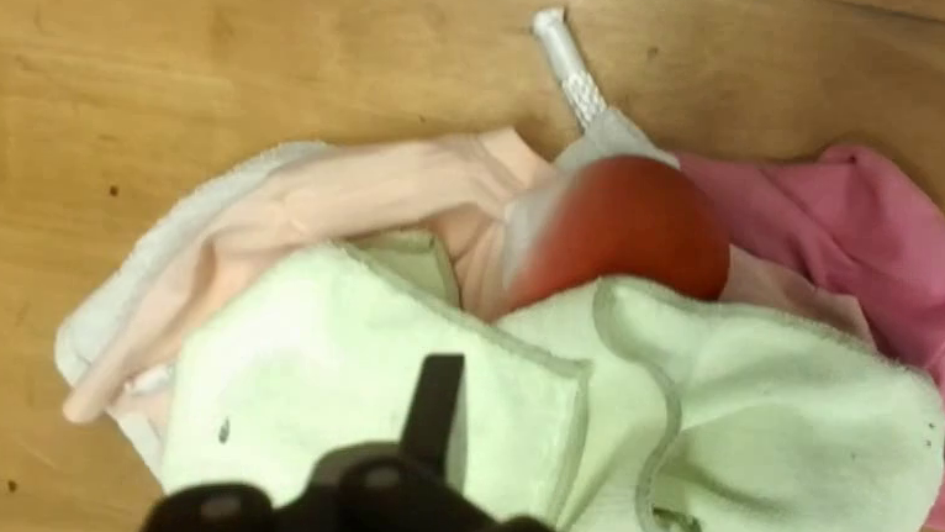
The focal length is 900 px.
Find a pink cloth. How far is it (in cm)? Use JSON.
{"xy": [829, 216], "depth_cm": 36.6}
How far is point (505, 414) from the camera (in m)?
0.288
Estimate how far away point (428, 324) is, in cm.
30.3
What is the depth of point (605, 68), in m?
0.374
